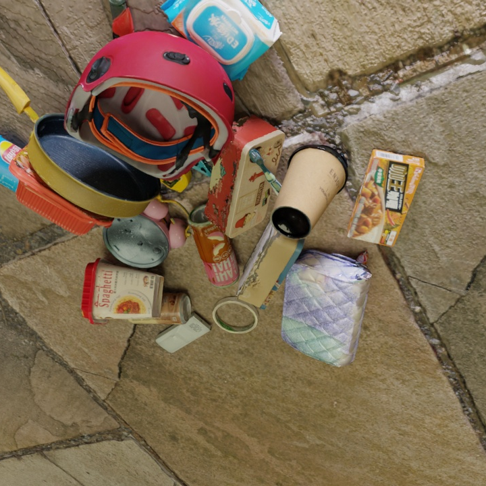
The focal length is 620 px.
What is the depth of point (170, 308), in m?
1.137
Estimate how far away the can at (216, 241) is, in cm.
103.5
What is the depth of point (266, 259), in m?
0.978
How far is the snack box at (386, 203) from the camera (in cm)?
93.3
